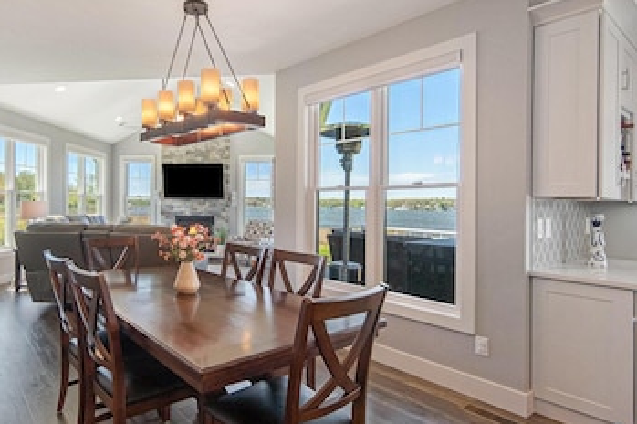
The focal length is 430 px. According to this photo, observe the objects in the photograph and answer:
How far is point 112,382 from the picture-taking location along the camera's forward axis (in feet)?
5.69

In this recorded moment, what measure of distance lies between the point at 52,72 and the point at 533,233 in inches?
177

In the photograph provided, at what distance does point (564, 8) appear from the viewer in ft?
9.22

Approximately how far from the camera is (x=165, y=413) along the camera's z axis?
7.60ft

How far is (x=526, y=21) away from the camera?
112 inches

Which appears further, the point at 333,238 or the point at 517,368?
the point at 333,238

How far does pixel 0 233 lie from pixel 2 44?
3.61 metres

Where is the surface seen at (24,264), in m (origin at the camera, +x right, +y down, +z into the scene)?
(-3.49, 0.62, 4.49)

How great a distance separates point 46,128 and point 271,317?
691 centimetres

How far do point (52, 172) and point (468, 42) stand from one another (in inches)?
269

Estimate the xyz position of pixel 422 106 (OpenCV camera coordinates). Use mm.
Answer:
(695, -770, 3388)

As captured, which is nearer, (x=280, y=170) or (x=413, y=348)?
(x=413, y=348)

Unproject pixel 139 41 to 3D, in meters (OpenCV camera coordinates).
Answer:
(-1.54, -1.45, 3.42)

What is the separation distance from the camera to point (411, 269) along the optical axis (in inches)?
137

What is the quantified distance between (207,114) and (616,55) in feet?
7.90

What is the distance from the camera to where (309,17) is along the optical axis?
3.23 m

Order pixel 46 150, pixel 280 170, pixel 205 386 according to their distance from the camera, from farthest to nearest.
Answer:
pixel 46 150 → pixel 280 170 → pixel 205 386

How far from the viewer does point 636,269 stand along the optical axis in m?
3.34

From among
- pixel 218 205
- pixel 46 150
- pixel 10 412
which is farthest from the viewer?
pixel 218 205

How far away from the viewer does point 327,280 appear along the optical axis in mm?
3974

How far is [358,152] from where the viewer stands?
149 inches

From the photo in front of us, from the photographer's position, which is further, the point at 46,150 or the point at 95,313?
the point at 46,150

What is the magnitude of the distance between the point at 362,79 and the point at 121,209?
7.23 metres
